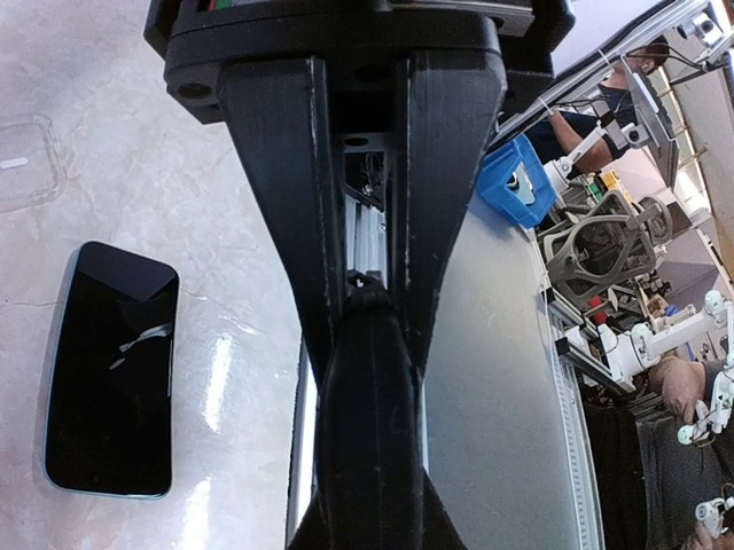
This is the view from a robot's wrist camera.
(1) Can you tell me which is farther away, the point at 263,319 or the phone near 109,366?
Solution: the point at 263,319
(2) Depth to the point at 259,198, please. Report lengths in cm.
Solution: approx. 7.6 centimeters
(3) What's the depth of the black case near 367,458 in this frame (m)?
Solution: approx. 0.051 meters
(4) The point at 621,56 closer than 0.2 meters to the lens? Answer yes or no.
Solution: no
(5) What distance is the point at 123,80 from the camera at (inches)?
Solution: approx. 11.3 inches
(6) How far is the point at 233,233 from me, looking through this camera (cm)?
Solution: approx. 30.6 centimeters
